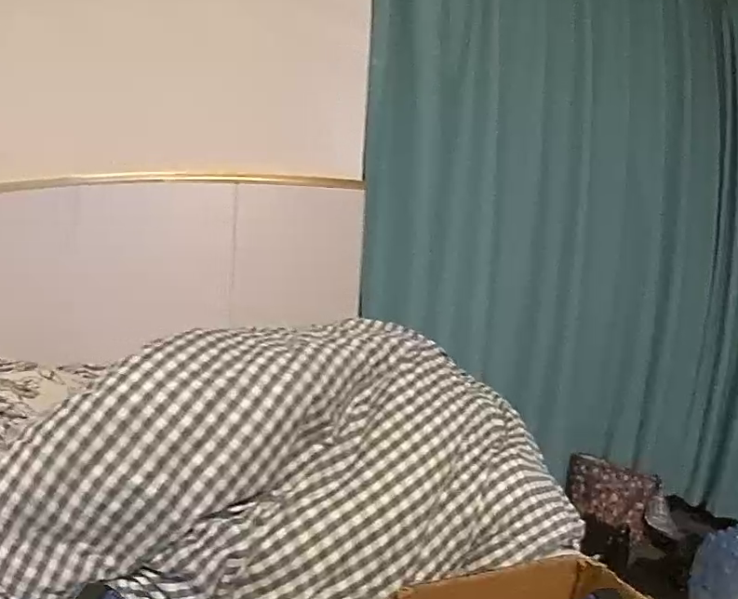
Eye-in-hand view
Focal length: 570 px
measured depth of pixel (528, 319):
1.8 m.
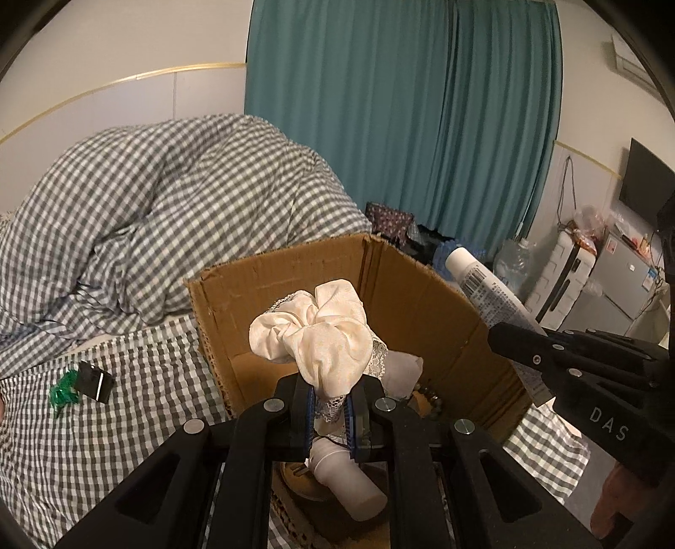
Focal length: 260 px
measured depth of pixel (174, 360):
0.3 m.
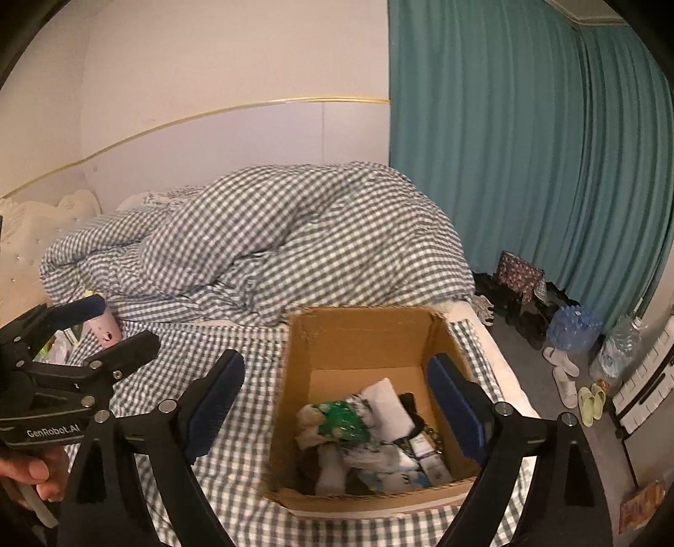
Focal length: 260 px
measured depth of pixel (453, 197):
1.4 m.
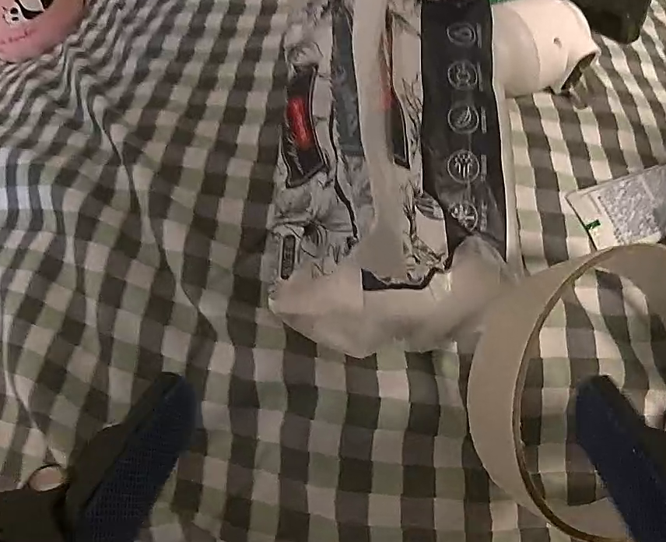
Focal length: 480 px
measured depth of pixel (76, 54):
0.2 m.
